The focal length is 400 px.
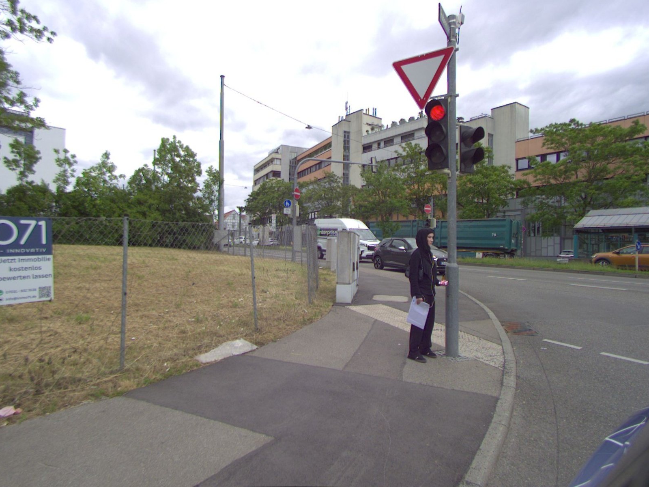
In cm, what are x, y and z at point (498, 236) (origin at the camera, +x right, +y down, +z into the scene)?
(1389, -54, 3352)

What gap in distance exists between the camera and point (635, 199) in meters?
35.1

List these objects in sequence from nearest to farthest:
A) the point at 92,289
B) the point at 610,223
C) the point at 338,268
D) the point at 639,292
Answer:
the point at 92,289 < the point at 338,268 < the point at 639,292 < the point at 610,223

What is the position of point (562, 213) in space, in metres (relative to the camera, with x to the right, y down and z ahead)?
(23.62, -2.87, 42.13)

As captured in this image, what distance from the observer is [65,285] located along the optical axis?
6572mm

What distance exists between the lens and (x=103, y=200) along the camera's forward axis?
71.5 ft

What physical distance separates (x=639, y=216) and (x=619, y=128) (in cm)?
1467

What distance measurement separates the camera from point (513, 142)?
55.3 meters

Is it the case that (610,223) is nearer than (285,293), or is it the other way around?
(285,293)

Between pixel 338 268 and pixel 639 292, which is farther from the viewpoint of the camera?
pixel 639 292

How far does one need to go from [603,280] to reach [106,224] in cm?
2295

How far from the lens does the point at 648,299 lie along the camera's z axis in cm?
975

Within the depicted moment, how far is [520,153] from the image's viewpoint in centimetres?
5456

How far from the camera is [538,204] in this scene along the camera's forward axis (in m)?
49.6

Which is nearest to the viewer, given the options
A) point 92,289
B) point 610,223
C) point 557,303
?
point 92,289

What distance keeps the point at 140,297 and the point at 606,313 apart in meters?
8.70

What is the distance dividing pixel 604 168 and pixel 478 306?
137 feet

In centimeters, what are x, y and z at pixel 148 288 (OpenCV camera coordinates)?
(-331, 81, 733)

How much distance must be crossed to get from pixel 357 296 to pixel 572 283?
326 inches

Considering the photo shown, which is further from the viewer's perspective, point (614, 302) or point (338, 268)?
point (614, 302)

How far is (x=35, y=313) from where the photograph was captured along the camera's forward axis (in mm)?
5041

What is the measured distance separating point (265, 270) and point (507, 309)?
6.61m

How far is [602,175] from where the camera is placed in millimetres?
42593
